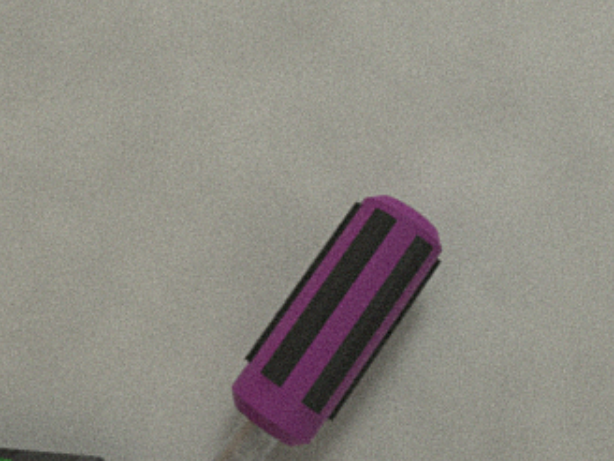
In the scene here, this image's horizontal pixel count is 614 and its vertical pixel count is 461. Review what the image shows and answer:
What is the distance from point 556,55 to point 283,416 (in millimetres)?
119

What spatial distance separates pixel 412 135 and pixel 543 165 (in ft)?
0.114

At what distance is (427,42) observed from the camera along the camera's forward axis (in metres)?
0.203

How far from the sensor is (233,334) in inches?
7.51

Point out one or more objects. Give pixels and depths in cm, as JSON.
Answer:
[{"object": "screwdriver", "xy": [304, 366], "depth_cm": 16.6}]

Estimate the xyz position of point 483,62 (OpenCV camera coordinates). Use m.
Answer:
(0.047, -0.045, 0.201)

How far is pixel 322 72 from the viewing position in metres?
0.202

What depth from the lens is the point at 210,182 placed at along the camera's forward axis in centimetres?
19.8

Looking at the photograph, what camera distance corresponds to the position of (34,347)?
192 mm

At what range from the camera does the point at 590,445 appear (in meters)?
0.183

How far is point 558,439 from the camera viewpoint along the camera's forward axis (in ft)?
0.603

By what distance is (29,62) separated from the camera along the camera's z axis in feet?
0.674

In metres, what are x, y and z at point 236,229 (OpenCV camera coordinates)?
(-0.018, 0.000, 0.196)
